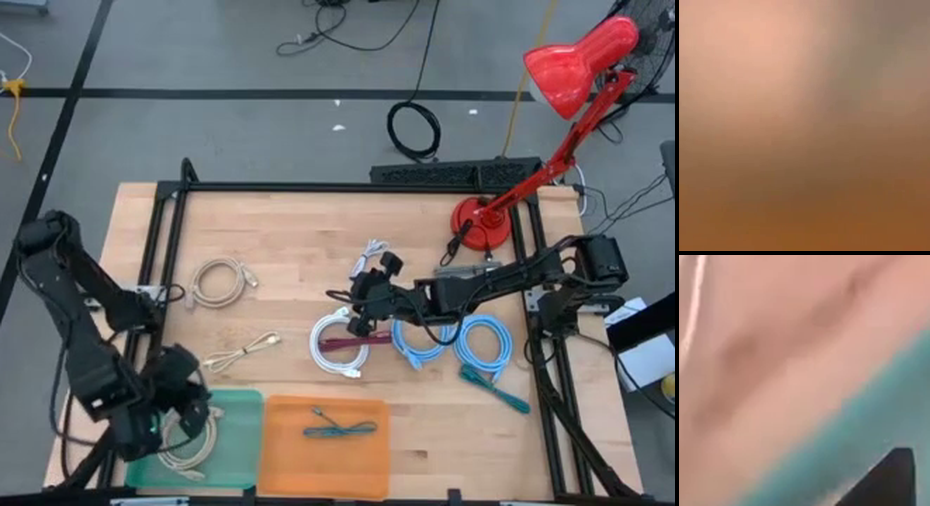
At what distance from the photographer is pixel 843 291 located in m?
0.239

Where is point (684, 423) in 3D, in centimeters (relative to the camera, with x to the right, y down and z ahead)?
(-4.5, 1.7, 22.7)

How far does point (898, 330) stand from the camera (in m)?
0.241

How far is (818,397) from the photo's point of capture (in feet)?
0.770

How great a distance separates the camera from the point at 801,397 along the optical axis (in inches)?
9.21

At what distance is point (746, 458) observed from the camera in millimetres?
229

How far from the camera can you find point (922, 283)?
24.4cm

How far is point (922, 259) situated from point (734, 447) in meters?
0.115

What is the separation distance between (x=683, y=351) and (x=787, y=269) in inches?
2.12

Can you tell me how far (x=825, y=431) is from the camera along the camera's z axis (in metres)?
0.234

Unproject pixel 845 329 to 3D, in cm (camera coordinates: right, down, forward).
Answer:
(1.8, -2.2, 23.8)

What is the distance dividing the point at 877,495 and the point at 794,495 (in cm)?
15.2

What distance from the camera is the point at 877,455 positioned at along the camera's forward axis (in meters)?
0.236

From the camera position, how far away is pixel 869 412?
237mm

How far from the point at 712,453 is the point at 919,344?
98 millimetres

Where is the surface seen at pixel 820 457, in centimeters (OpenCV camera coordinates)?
(0.7, 3.2, 23.3)
